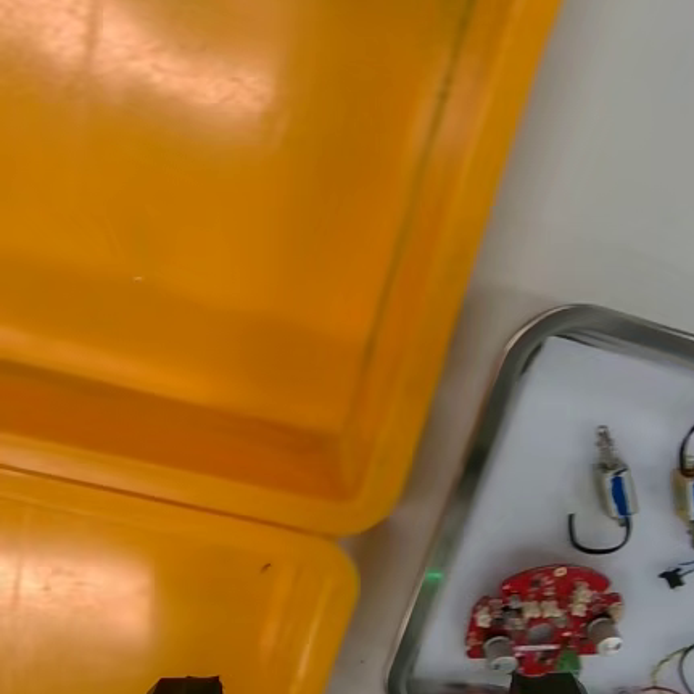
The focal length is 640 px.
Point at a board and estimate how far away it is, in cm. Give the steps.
Pixel: (543, 619)
Edges: (469, 621), (617, 621)
Span in pixels = 617 - 469 = 148 px
Physical span: about 9.0 cm
Depth = focal length * physical span / span in pixels = 640 * 9.0 / 148 = 38.9 cm
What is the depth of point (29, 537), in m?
0.340
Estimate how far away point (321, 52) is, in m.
0.275
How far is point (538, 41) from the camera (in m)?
0.220
